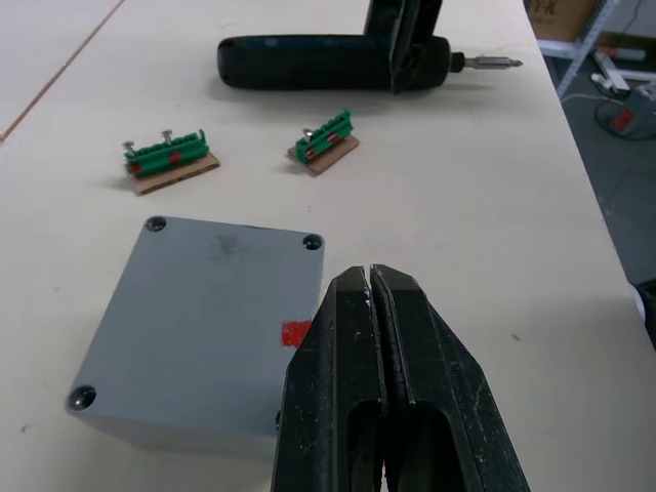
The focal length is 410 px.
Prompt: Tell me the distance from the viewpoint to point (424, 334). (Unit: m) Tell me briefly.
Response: From where the picture was taken, point (424, 334) is about 0.068 m away.

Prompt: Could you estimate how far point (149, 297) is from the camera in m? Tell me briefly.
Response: The depth of point (149, 297) is 0.140 m.

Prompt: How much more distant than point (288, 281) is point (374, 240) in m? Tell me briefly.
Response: Subtracting the depth of point (288, 281) from that of point (374, 240) gives 0.087 m.

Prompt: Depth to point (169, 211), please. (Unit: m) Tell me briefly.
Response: Looking through the camera, point (169, 211) is about 0.234 m away.

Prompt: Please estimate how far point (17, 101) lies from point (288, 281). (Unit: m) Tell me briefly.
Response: Between point (17, 101) and point (288, 281), the distance is 0.267 m.

